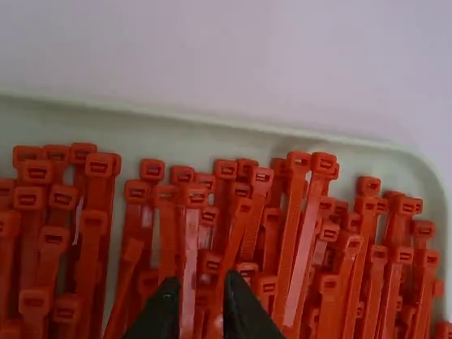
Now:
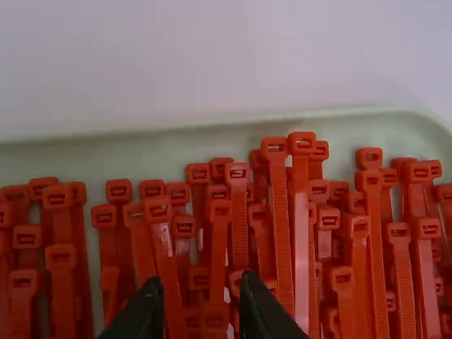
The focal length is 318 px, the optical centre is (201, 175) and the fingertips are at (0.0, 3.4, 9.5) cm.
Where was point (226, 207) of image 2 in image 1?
[249, 205]
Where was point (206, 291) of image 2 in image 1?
[215, 275]
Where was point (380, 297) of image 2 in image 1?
[354, 305]
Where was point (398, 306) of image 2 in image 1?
[364, 315]
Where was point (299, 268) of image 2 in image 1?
[296, 269]
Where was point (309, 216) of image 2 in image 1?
[315, 227]
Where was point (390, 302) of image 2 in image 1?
[359, 311]
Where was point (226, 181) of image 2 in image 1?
[251, 182]
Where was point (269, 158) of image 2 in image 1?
[293, 170]
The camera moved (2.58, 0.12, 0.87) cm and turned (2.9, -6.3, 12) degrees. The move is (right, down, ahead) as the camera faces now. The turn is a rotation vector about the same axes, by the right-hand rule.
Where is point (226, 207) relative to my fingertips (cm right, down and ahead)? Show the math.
Match in image 1: (249, 205)
Lens distortion: small
With the camera's turn undone = (249, 205) rotated by (-2.9, 6.3, -12) degrees = (293, 207)
Parallax in x = 293 - 226 = 67 px
Pixels from centre = 293 - 201 = 92 px
Depth = (focal length · move right - pixels from centre · move ahead) / parallax = (318 · 2.58 - 92 · 0.87) / 67 = (820.44 - 80.04) / 67 = 740.4 / 67 = 11.1 cm
Right of the camera = (x - centre x) · depth / focal length = (226 - 201) · 11.1 / 318 = 0.9 cm
Down from the camera = (y - centre y) · depth / focal length = (207 - 175) · 11.1 / 318 = 1.1 cm
From the fingertips = (right, down, depth) - fingertips = (0.9, 1.1, 11.1) - (0.0, 3.4, 9.5) = (0.9, -2.3, 1.6) cm
Between the fingers? no
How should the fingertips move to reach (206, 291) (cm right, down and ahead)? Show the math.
Match in image 1: (215, 275)
Lens distortion: small
With the camera's turn undone = (215, 275) rotated by (-2.9, 6.3, -12) degrees = (274, 285)
Parallax in x = 274 - 206 = 68 px
Pixels from centre = 274 - 201 = 73 px
Depth = (focal length · move right - pixels from centre · move ahead) / parallax = (318 · 2.58 - 73 · 0.87) / 68 = (820.44 - 63.51) / 68 = 756.93 / 68 = 11.1 cm
Right of the camera = (x - centre x) · depth / focal length = (206 - 201) · 11.1 / 318 = 0.2 cm
Down from the camera = (y - centre y) · depth / focal length = (291 - 175) · 11.1 / 318 = 4.0 cm
From the fingertips = (right, down, depth) - fingertips = (0.2, 4.0, 11.1) - (0.0, 3.4, 9.5) = (0.2, 0.6, 1.6) cm
Between the fingers? maybe
